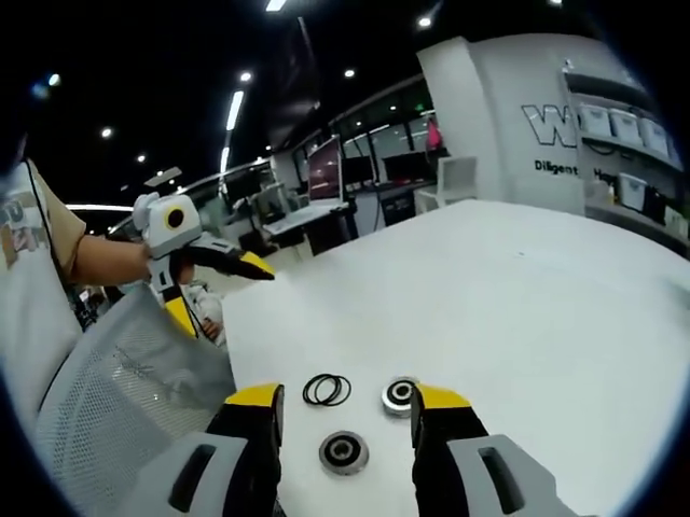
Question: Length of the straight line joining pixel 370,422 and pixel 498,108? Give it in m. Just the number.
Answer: 2.288

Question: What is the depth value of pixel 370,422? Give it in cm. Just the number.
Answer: 18.8

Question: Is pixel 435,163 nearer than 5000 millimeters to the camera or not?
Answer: Yes

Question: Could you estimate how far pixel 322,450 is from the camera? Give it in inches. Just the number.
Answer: 6.0

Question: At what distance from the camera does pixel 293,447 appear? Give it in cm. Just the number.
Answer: 17.3

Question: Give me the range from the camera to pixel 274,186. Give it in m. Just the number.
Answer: 3.294

